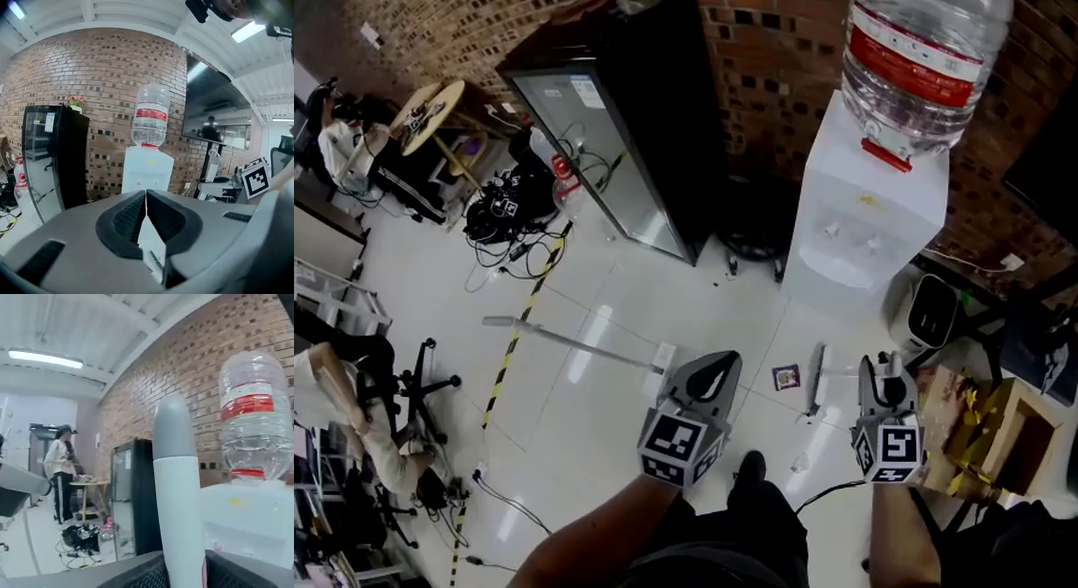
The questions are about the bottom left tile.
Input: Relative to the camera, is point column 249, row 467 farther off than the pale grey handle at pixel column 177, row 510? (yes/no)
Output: yes
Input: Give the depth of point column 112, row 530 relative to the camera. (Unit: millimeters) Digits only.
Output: 1025
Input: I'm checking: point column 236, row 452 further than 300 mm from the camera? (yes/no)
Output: yes
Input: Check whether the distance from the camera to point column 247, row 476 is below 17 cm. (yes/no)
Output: no
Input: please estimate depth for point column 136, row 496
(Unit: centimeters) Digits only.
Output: 77.2
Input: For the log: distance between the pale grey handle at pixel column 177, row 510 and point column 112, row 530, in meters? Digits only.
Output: 1.192
